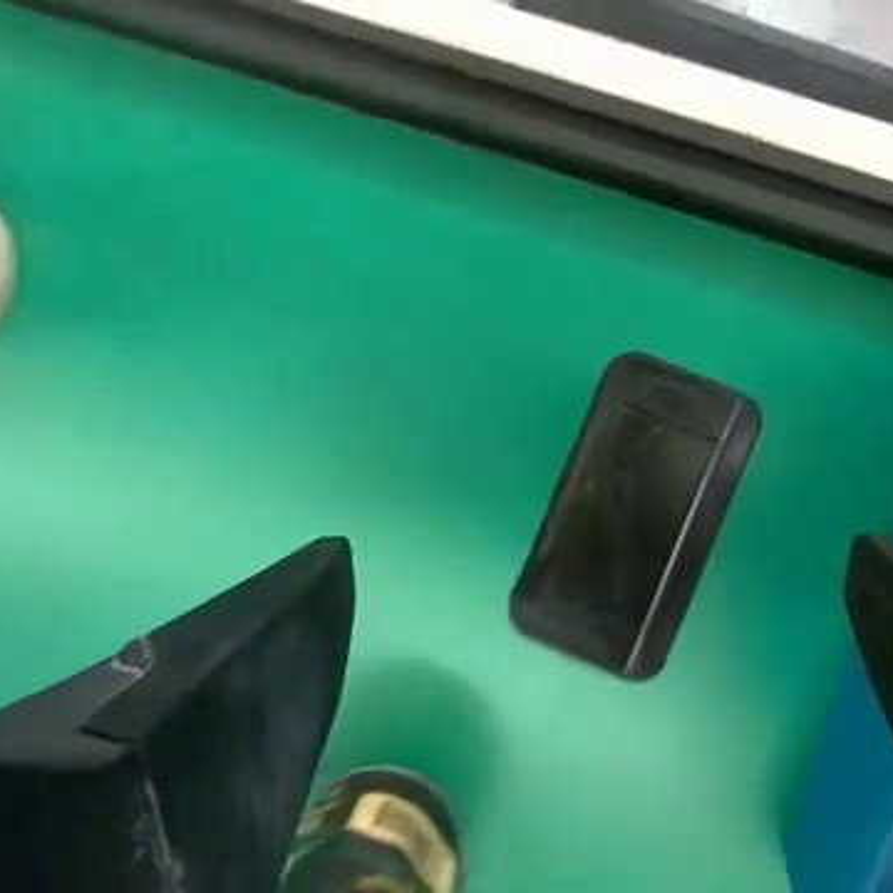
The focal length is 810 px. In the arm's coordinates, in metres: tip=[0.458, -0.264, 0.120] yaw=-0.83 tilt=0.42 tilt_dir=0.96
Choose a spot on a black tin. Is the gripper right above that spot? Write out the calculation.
Black tin: at (638, 517)
Going straight down, the gripper lands at: (623, 551)
Offset right in the image ≈ 0.002 m
Offset up in the image ≈ 0.006 m
Image right, in the arm's axes = (cos(yaw), sin(yaw)) = (cos(-0.83), sin(-0.83)) = (0.675, -0.738)
Image up, in the arm's axes = (-sin(yaw), cos(yaw)) = (0.738, 0.675)
Move = offset right × image right + offset up × image up = 0.002 × (0.675, -0.738) + 0.006 × (0.738, 0.675) = (0.006, 0.003) m
Target = tip + move = (0.458, -0.264) + (0.006, 0.003) = (0.464, -0.261) m
Length of the move = √(0.006² + 0.003²) = 0.007 m
Lined up (within 0.02 m)? 0.007 < 0.02, so yes
